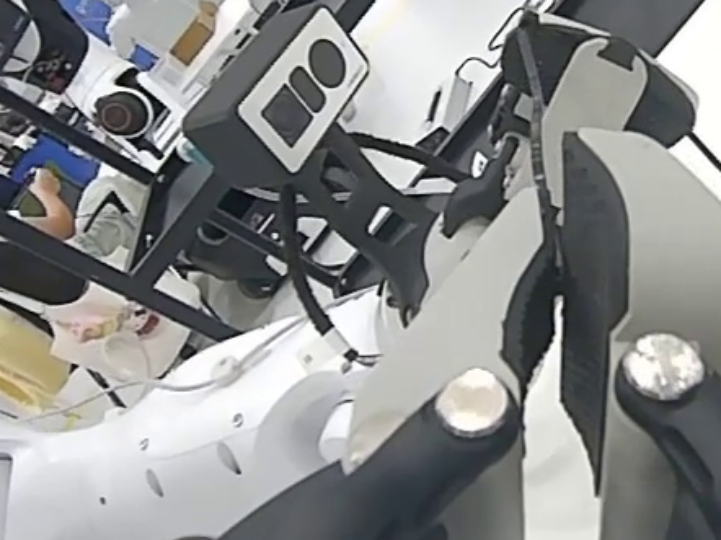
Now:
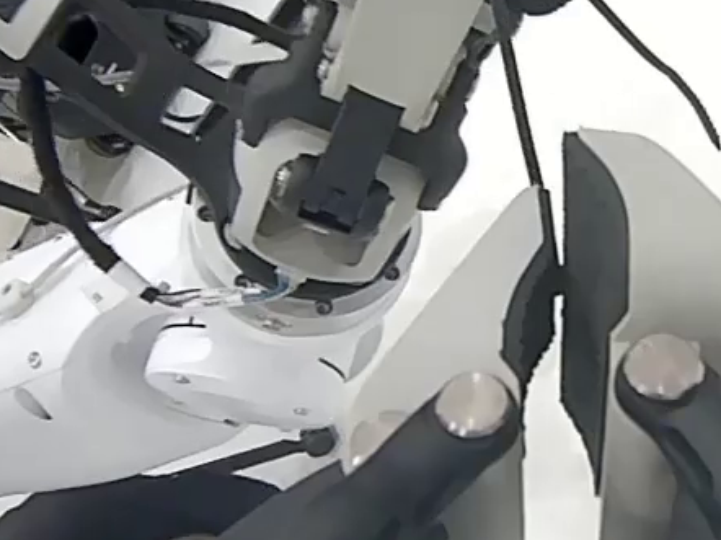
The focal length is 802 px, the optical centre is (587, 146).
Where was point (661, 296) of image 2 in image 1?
moved
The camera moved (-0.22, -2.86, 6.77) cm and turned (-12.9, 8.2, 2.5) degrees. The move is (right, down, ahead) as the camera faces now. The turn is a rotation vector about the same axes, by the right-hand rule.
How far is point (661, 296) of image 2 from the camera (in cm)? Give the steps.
Match in image 1: it moved, so can't triangulate
Estimated depth ≈ 9.0 cm
